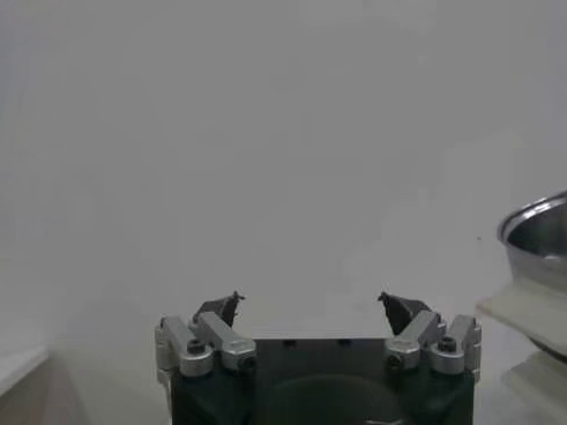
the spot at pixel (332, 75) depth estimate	56.7 centimetres
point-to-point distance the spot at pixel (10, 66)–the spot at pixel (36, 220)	23.2 centimetres
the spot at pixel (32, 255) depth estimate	61.6 centimetres
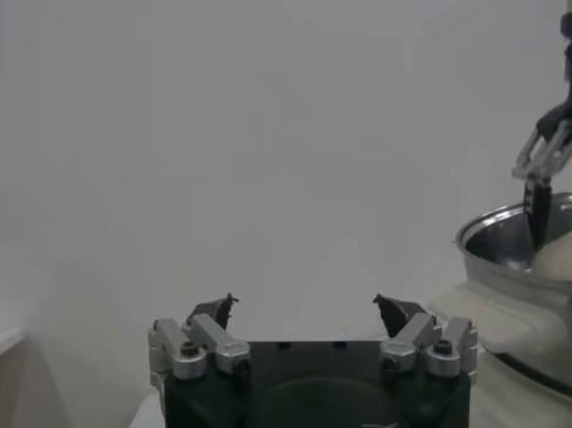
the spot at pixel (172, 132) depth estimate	59.2 centimetres
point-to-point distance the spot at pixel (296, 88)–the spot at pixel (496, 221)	34.5 centimetres
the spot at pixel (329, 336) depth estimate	65.6 centimetres
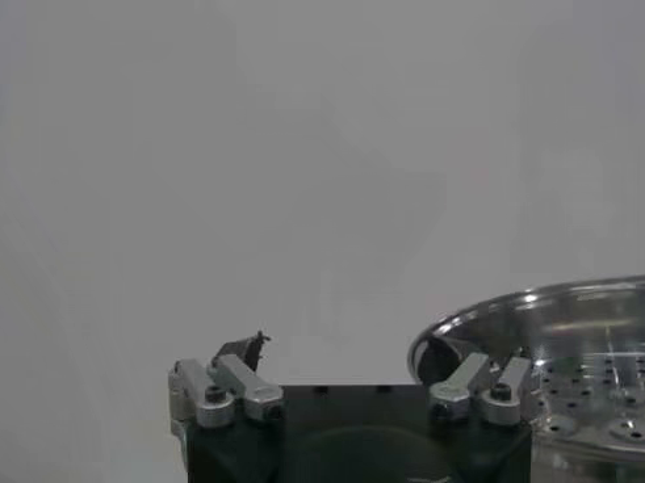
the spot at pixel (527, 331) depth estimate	40.5 centimetres
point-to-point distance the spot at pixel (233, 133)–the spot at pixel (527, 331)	43.5 centimetres
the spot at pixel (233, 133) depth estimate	59.2 centimetres
